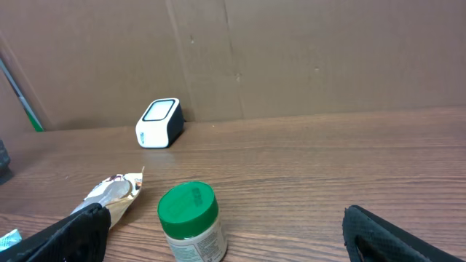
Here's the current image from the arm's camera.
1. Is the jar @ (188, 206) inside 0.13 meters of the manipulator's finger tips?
Nope
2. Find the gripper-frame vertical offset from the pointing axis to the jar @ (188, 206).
0.111 meters down
